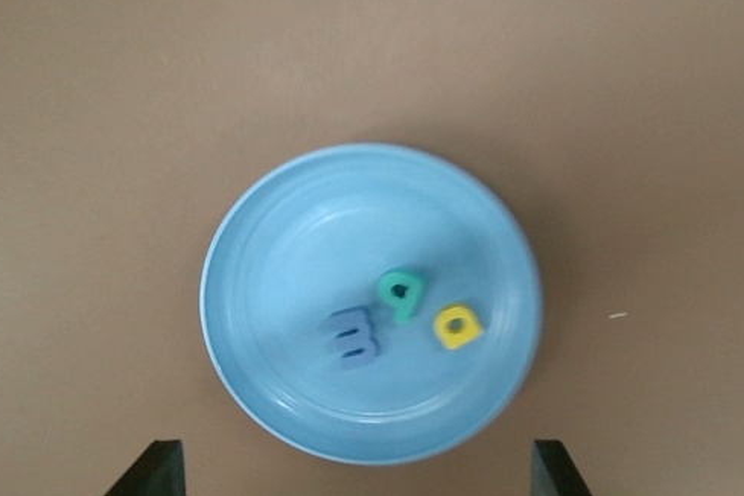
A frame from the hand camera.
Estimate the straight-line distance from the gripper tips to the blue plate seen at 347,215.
About 20.1 cm

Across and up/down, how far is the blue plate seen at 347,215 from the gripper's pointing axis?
Left 2.0 cm, then up 5.4 cm

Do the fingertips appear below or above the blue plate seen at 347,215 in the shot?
Below

